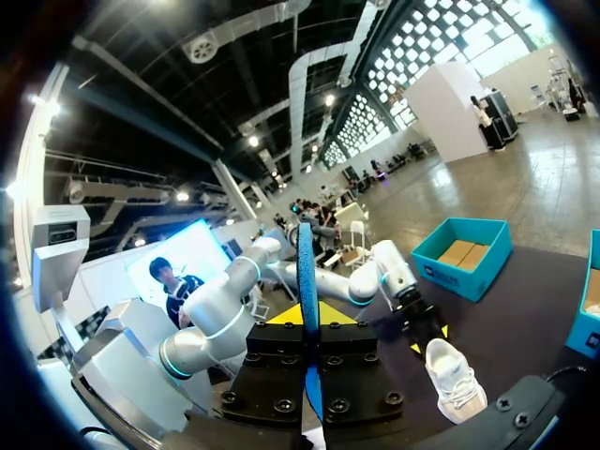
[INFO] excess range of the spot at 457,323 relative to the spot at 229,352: 0.13 m.
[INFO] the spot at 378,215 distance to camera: 4.97 m.
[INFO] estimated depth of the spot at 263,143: 6.91 m.
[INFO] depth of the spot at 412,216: 3.55 m.
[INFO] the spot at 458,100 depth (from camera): 3.02 m.
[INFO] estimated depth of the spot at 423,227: 2.89 m.
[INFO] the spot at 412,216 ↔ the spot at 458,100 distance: 3.34 m.
